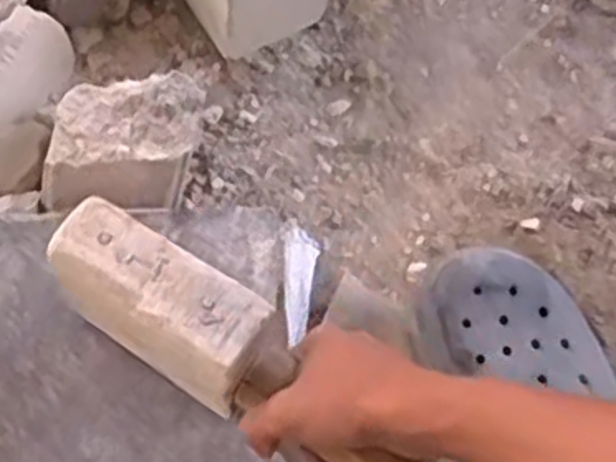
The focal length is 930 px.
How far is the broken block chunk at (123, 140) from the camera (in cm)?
70.1
